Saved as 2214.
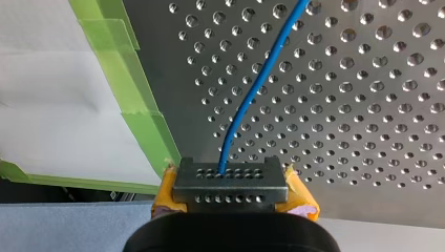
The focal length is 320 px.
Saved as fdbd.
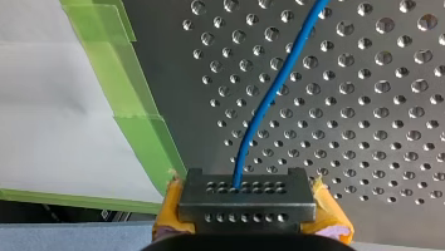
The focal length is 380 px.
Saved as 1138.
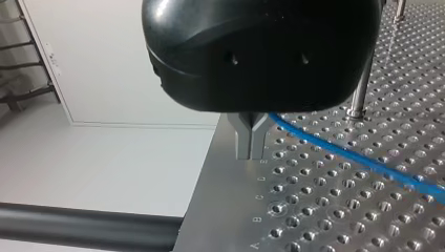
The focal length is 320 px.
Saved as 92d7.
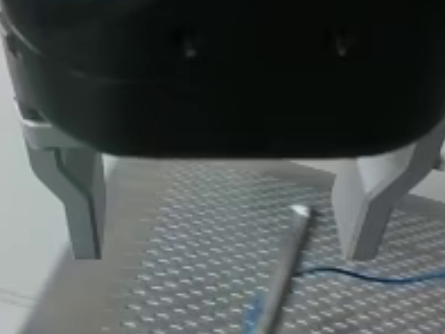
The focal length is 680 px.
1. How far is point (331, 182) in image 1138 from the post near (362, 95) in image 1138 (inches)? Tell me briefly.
Close to 4.1 inches.
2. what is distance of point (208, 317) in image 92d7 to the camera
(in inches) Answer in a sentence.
The camera is 18.9 inches from point (208, 317) in image 92d7.
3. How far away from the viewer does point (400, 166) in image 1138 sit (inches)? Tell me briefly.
Estimated at 9.7 inches.
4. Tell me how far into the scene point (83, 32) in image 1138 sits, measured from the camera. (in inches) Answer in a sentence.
That's 51.7 inches.
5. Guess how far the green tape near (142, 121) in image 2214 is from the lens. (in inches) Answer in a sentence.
I'd say 12.2 inches.
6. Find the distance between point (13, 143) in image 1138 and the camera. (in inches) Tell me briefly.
Approximately 60.1 inches.
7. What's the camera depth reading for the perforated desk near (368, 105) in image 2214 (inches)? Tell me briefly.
Roughly 9.2 inches.
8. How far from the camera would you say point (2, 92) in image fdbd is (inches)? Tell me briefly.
13.3 inches from the camera.
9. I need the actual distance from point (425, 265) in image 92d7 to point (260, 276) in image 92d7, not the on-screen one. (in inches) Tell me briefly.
7.4 inches
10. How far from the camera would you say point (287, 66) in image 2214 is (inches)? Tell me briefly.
Somewhere near 9.0 inches.
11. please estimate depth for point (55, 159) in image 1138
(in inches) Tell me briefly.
Around 55.2 inches.
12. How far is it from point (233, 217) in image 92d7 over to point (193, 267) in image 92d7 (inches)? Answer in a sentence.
That's roughly 4.3 inches.
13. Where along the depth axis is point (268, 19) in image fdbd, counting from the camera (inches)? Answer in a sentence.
It's about 8.5 inches away.
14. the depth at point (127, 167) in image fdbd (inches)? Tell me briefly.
Roughly 14.4 inches.
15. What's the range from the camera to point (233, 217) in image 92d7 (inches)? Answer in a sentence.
It's 24.9 inches away.
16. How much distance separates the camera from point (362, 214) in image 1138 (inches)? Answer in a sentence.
That's 8.3 inches.
